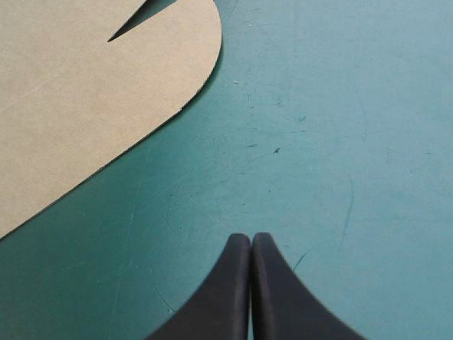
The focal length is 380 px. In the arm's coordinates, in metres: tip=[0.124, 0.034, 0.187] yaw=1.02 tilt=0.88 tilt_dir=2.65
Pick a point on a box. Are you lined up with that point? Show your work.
Box: at (92, 95)
Going straight down, the gripper lands at: (255, 311)
Offset right in the picture ~ -0.130 m
Offset up in the picture ~ 0.157 m
Picture right, in the arm's axes = (cos(yaw), sin(yaw)) = (cos(1.02), sin(1.02)) = (0.523, 0.852)
Picture up, in the arm's axes = (-sin(yaw), cos(yaw)) = (-0.852, 0.523)
Move = offset right * picture right + offset up * picture up = -0.130 * (0.523, 0.852) + 0.157 * (-0.852, 0.523) = (-0.202, -0.029) m
New position = tip + move = (0.124, 0.034) + (-0.202, -0.029) = (-0.078, 0.005) m
Distance to move = sqrt((-0.202)**2 + (-0.029)**2) = 0.204 m
Lined up (within 0.02 m)? 0.204 >= 0.02, so no
